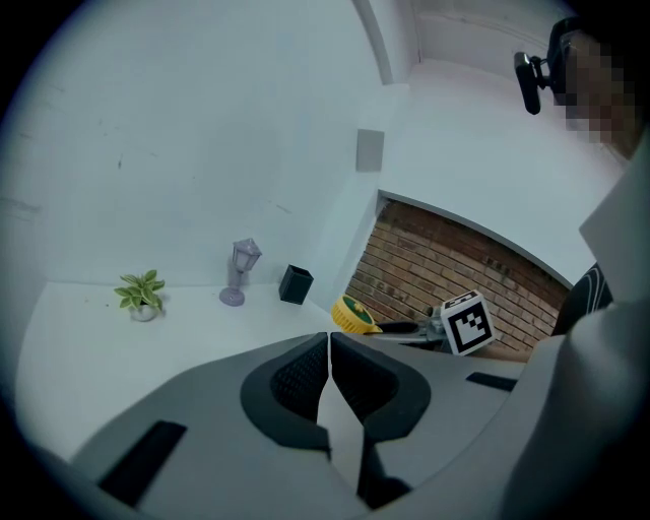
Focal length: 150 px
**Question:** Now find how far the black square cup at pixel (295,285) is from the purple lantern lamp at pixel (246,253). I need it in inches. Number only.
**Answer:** 9.2

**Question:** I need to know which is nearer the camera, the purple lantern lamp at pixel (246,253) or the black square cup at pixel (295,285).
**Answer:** purple lantern lamp

